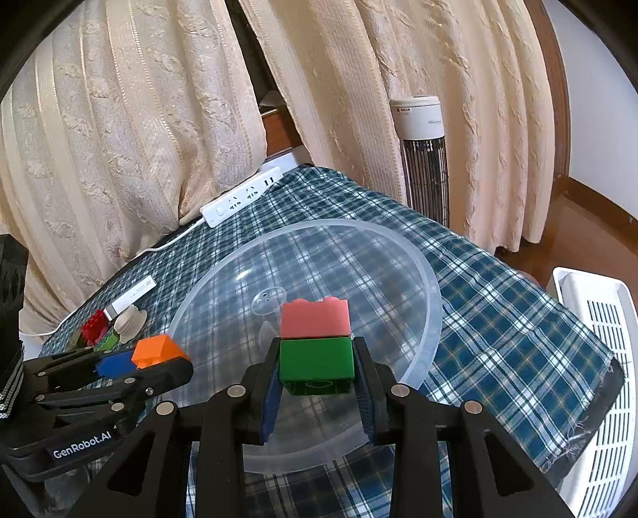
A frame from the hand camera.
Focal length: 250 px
Between the bowl located at 433,287 and the orange block located at 158,351, the distance is 17.8 cm.
Between the surface at 278,468 and the green block located at 317,361, the distance is 5.9 cm.
Between the pink block located at 315,319 and the surface at 186,136, the distance is 53.3 cm.
Between the surface at 301,235 and the surface at 341,261, the distance is 5.3 cm.
Between the surface at 492,335 and the surface at 198,414, the distance is 16.9 cm.
